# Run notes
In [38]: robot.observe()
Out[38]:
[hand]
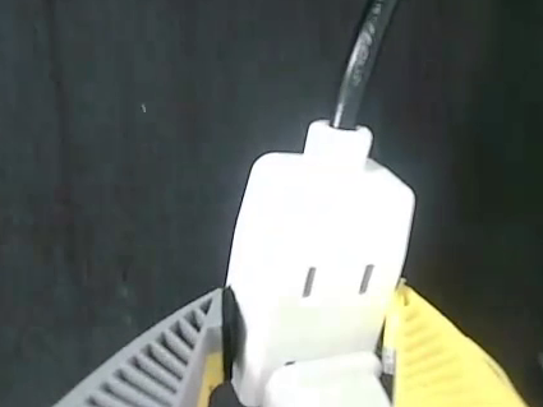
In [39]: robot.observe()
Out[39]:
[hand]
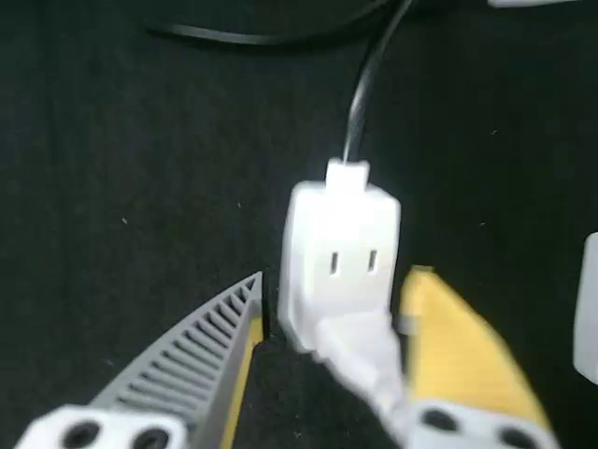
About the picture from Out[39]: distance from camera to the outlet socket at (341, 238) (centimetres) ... 11.6
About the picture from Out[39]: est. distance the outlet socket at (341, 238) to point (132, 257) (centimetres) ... 8.3
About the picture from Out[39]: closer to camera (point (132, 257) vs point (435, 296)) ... point (435, 296)
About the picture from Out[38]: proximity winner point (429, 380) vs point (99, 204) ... point (429, 380)
